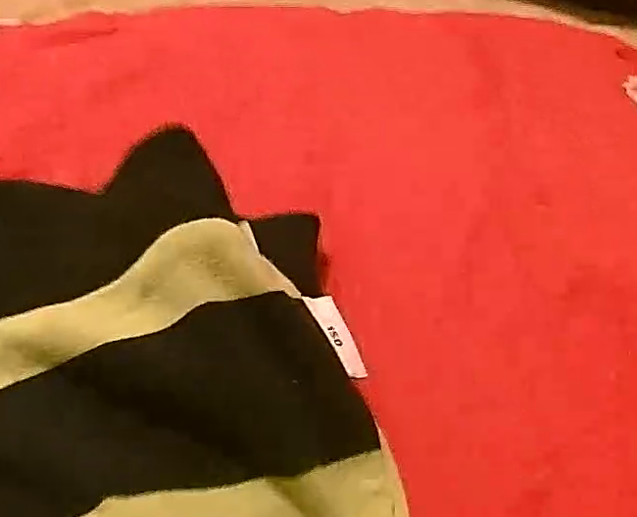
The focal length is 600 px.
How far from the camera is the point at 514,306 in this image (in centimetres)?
20.0

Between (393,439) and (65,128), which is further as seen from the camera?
(65,128)

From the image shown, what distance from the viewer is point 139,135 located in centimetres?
25.5

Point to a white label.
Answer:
(342, 336)

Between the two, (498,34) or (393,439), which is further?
(498,34)

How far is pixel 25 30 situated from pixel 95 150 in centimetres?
16.4

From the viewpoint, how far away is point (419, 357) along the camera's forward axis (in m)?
0.18

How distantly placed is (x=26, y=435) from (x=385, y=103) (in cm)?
23.4

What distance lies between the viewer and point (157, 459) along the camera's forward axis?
0.375 feet

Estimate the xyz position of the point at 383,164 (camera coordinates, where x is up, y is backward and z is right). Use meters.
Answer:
(0.040, -0.252, 0.028)

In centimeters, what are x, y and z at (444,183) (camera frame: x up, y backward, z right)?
(3.2, -24.7, 5.3)

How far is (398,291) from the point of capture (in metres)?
0.20

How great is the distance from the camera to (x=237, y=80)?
298mm

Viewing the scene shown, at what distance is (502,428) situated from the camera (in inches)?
6.45

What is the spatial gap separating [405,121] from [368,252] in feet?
0.32

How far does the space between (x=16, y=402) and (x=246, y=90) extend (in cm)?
20.9

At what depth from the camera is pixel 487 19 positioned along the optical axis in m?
0.41

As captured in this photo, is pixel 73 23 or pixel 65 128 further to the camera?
pixel 73 23
